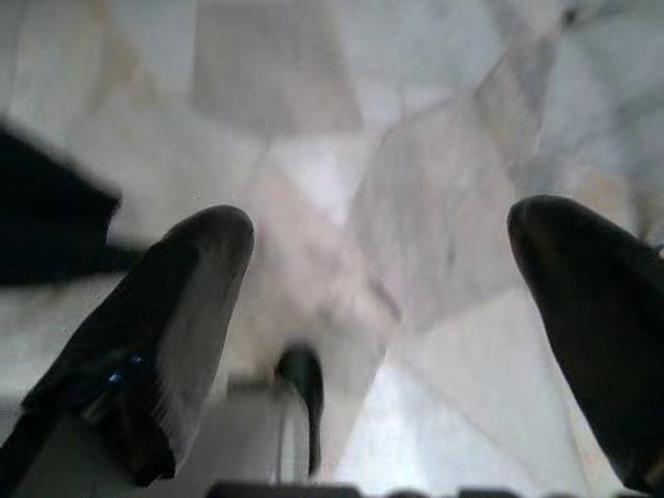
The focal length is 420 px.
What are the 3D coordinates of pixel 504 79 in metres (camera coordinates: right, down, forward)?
(0.302, -0.290, 0.743)

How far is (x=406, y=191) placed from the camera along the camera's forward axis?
2.263 feet

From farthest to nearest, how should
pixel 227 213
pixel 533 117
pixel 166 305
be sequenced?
pixel 533 117 → pixel 227 213 → pixel 166 305

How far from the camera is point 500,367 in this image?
2.092 ft

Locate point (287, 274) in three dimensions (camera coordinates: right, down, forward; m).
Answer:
(-0.072, 0.049, 0.663)

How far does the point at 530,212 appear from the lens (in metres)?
0.096

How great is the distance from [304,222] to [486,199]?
0.298 meters

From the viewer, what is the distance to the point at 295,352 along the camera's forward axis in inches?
24.84

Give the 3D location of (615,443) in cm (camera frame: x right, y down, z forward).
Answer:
(4.6, 3.3, 6.9)

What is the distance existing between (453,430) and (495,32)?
69.1cm

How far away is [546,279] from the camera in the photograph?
0.286 feet

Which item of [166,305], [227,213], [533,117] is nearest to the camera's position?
[166,305]

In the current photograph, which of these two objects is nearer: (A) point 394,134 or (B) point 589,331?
(B) point 589,331

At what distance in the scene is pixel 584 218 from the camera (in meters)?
0.084

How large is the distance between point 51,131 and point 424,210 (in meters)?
0.737

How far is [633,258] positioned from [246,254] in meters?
0.075

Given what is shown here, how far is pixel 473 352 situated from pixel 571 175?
13.39 inches

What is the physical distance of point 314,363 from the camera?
62.8 cm

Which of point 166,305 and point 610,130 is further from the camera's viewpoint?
point 610,130

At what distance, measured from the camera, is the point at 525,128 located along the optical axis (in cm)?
71.9

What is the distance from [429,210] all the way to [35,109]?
2.596 ft

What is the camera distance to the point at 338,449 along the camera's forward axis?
0.615 metres
